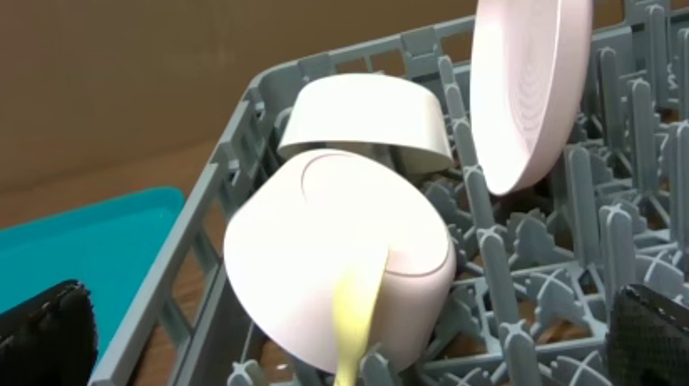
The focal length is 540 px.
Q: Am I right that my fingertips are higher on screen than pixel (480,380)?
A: yes
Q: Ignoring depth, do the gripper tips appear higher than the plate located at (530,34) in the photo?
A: no
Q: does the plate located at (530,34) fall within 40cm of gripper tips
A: yes
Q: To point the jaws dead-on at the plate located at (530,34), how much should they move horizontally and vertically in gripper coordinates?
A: right 11.7cm, then down 2.8cm
